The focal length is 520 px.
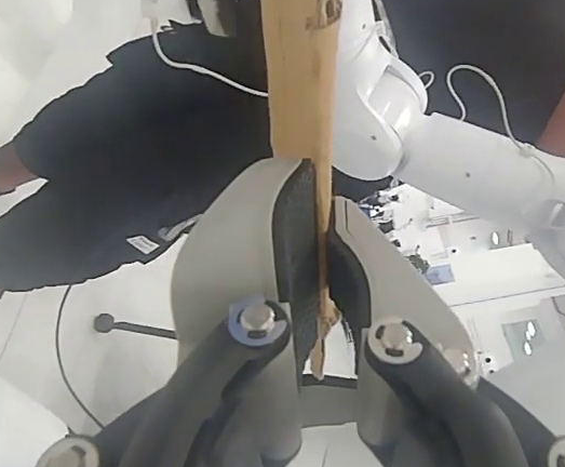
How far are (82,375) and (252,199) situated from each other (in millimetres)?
1642

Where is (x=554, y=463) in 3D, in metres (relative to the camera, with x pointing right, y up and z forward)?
(0.038, -0.032, 0.070)

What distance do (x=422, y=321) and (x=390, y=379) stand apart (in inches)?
0.61

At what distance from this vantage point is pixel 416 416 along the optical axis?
81mm

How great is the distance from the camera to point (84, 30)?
197.6 centimetres

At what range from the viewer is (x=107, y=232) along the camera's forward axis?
36.88 inches

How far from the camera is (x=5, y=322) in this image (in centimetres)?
135.0

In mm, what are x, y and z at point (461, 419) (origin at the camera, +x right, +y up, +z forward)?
(26, -27, 75)

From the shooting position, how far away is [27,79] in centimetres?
44.5

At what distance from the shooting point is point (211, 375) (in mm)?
83

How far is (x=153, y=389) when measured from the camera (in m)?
1.97

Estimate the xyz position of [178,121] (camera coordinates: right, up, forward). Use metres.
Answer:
(-0.168, 0.183, 0.853)

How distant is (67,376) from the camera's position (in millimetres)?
1526

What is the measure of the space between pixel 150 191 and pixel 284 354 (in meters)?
0.84

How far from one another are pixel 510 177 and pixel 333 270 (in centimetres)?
46.2

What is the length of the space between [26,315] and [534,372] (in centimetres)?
134.7

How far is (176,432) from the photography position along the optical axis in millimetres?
75
